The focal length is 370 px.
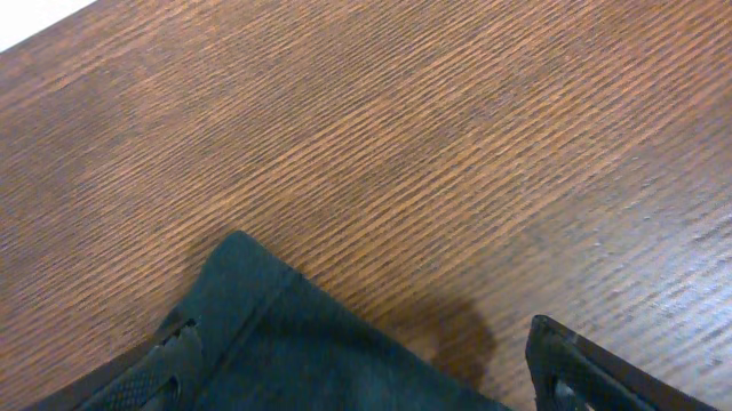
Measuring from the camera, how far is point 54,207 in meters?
0.12

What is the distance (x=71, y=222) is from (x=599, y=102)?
0.18 metres

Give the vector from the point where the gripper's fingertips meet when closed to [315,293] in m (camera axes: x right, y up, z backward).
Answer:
(-0.014, 0.008, -0.013)

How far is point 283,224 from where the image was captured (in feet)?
0.39

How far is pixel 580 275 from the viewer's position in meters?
0.11

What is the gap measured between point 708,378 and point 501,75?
0.11m

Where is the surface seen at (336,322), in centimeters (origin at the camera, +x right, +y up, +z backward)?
(-0.9, -3.3, -10.6)

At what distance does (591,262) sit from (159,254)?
0.13 m

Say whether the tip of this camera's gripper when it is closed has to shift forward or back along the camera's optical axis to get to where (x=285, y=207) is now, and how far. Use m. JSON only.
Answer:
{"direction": "forward", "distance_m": 0.023}

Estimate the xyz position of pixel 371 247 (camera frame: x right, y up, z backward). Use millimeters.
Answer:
(1, -13, -115)

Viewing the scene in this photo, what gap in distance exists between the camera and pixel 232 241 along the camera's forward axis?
114 mm

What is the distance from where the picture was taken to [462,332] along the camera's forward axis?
4.32 inches

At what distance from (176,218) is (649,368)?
0.492 feet

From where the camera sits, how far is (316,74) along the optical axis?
0.13m

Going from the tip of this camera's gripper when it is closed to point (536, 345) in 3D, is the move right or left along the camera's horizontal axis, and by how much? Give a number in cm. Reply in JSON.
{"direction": "right", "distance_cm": 4.3}

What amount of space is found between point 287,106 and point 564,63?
0.310ft

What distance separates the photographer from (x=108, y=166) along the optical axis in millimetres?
122

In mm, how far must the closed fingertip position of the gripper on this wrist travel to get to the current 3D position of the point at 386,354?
14

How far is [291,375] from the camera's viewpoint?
104 millimetres

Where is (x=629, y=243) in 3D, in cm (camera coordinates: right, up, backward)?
(8.1, -1.2, -11.3)

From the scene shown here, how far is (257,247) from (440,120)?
0.234 feet

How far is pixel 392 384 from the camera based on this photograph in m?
0.10
